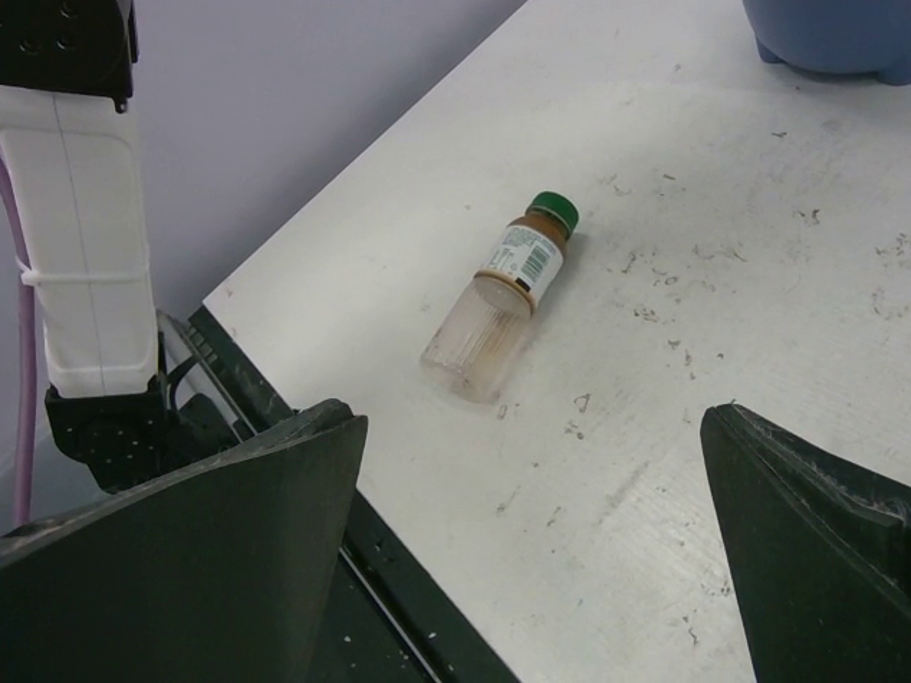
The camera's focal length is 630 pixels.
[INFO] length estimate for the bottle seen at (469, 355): 170 millimetres
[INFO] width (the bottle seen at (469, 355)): 52 millimetres
